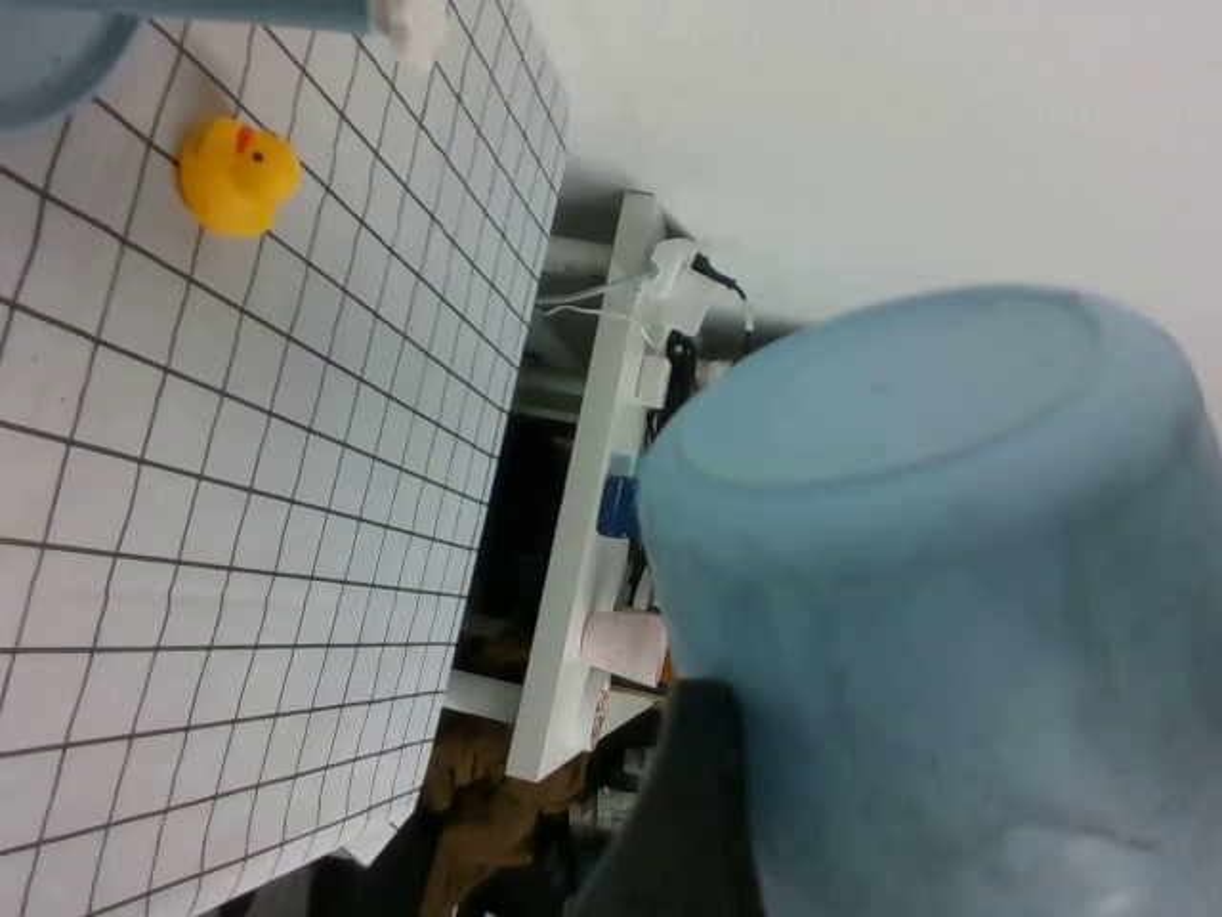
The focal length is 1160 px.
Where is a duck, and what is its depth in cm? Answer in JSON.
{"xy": [237, 172], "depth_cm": 44.9}
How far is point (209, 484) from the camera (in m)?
0.51
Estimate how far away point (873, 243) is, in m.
1.17
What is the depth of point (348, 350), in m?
0.63
